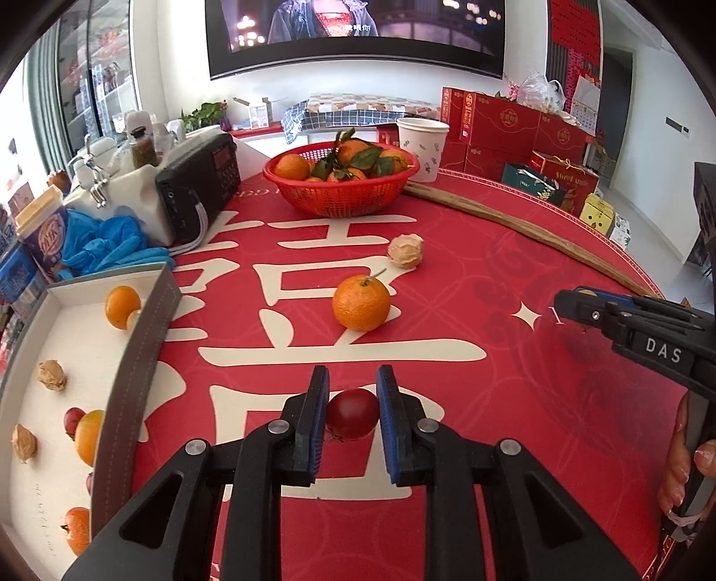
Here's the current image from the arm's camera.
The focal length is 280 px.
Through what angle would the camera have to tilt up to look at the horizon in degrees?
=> ~44°.
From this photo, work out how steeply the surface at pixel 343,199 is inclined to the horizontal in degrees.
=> ~65°.
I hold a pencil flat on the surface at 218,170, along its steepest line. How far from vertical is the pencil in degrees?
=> ~0°.
